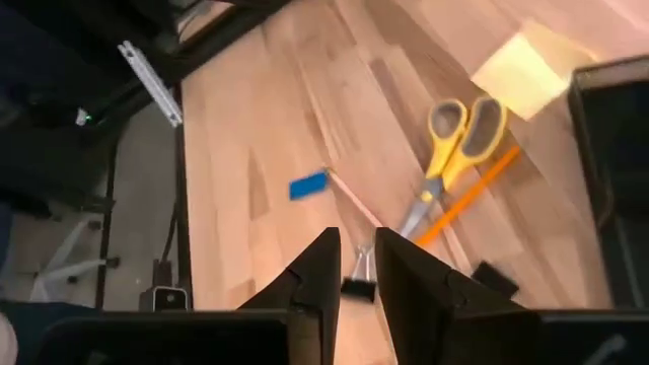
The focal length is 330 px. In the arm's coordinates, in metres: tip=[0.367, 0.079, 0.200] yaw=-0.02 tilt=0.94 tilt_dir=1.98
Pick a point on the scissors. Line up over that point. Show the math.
Scissors: pixel (467, 135)
Where the gripper would land: (467, 303)
Gap right in the image ≈ 0.028 m
Gap up in the image ≈ 0.150 m
Image right, in the arm's axes = (cos(yaw), sin(yaw)) = (cos(-0.02), sin(-0.02)) = (1.000, -0.020)
Image up, in the arm's axes = (-sin(yaw), cos(yaw)) = (0.020, 1.000)
Move = gap right · image right + gap up · image up = 0.028 · (1.000, -0.020) + 0.150 · (0.020, 1.000) = (0.031, 0.149) m
Target = tip + move = (0.367, 0.079) + (0.031, 0.149) = (0.398, 0.228) m
Distance to move = √(0.031² + 0.149²) = 0.152 m
Lined up before moving (within 0.02 m)? 0.152 ≥ 0.02, so no
